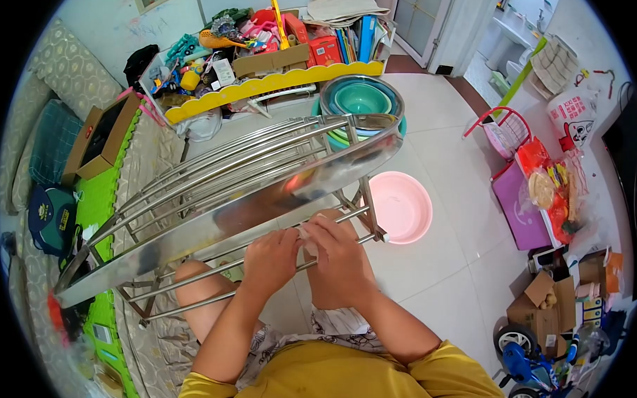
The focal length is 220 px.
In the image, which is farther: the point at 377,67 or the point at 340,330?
the point at 377,67

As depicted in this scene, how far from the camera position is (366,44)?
860 mm

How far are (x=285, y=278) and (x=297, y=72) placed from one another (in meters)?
0.956

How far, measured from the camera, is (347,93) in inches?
35.37

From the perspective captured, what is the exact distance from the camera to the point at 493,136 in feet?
3.153

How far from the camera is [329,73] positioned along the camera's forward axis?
971mm

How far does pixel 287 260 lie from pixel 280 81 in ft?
3.027

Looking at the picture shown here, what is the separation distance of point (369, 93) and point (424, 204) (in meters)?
0.567

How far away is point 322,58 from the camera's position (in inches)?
34.67

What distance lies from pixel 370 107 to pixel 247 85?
1.959 feet

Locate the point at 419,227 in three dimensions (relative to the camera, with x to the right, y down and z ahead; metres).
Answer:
(0.456, 0.127, 0.889)

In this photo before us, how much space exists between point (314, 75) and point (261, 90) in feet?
0.912

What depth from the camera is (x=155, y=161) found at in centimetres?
73.6

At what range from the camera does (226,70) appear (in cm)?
81.1

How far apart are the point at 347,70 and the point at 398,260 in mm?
983

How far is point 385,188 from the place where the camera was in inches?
37.39

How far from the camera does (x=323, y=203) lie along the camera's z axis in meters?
0.974

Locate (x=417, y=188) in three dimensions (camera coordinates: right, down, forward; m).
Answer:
(0.441, -0.050, 0.891)

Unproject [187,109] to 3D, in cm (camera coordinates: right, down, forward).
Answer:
(-65.5, -44.4, 86.0)
